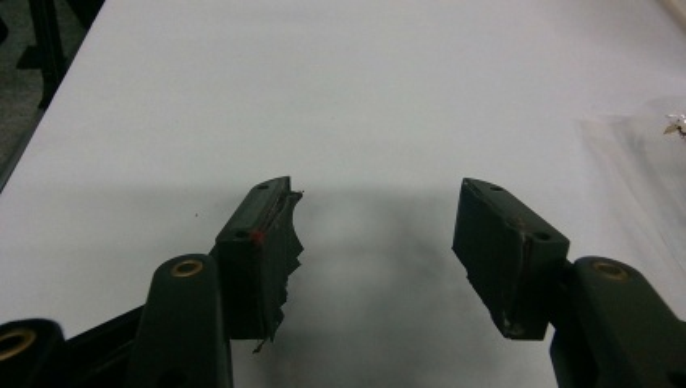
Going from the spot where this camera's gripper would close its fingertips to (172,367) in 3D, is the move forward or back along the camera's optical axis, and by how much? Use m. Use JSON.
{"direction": "back", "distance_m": 0.070}

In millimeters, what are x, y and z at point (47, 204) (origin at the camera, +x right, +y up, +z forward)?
(-100, -3, 118)

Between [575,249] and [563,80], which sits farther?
[563,80]

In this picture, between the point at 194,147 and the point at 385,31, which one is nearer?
the point at 194,147

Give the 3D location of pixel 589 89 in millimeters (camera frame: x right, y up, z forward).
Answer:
(113, 48, 160)

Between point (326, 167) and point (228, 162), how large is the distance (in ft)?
0.12

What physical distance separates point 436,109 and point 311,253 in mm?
82

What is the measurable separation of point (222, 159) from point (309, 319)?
0.220 ft

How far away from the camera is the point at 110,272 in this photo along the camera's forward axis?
0.352ft

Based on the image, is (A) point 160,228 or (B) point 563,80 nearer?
(A) point 160,228

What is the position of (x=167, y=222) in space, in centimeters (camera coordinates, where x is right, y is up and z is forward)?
(-5.9, -0.9, 11.7)

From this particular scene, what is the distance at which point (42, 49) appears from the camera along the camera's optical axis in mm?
965

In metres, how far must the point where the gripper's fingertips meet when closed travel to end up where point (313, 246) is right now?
0.02

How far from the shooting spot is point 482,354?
0.10 meters

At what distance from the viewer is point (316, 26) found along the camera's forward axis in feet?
0.57

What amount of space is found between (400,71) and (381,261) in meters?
0.09

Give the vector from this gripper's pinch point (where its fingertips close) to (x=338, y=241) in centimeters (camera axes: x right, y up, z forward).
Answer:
(-1.1, -0.8, 0.2)

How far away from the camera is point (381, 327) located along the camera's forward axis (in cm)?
10.3

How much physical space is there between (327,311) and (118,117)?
0.11 meters

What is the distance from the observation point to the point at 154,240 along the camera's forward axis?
11.3 centimetres

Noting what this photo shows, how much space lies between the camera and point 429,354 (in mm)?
99

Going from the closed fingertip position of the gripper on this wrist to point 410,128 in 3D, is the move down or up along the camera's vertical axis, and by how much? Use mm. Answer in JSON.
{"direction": "up", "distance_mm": 34}

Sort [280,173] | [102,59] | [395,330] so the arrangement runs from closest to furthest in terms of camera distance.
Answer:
[395,330] < [280,173] < [102,59]

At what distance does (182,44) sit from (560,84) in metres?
0.18

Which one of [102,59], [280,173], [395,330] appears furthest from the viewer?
[102,59]

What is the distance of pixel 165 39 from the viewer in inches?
6.46

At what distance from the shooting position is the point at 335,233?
11.7 centimetres
